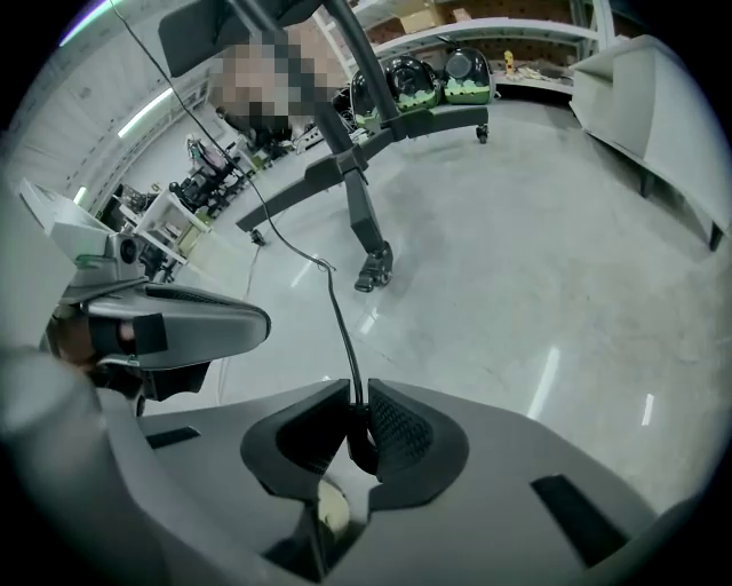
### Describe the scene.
A fisheye view from a gripper shows a workshop-like room with a shiny pale floor. A dark wheeled stand is in front, with a cable running down to the gripper jaws, and another grey gripper-like device is on the left. Shelves, shiny black and green objects and a cluttered work area are in the background.

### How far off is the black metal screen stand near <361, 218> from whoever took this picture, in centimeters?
Approximately 18.8cm

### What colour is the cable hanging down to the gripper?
Black

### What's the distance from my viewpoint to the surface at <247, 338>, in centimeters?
Approximately 9.5cm

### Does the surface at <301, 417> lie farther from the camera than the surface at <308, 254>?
No

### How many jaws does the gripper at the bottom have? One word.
Two

